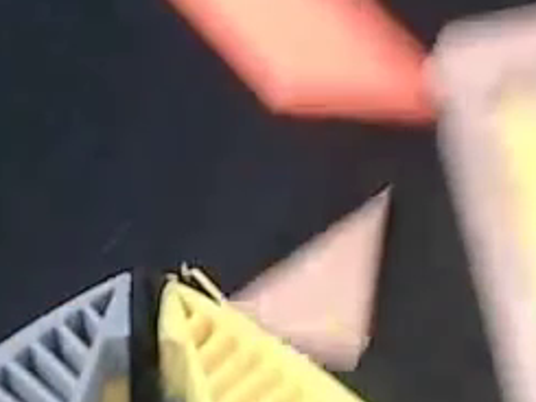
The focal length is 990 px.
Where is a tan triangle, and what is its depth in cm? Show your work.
Location: (320, 282)
Opposite edges: (307, 242), (369, 332)
Span in pixels = sqrt((369 - 307)^2 + (332 - 242)^2) = 109 px
True span: about 2.2 cm
Distance from the camera = focal length * true span / span in pixels = 990 * 2.2 / 109 = 20.0 cm
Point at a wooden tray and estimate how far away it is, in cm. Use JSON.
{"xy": [467, 108], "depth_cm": 20.6}
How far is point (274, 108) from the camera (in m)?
0.213
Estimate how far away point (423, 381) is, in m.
0.205
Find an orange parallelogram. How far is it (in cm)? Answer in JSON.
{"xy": [283, 14], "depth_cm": 21.3}
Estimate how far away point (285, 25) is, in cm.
21.3
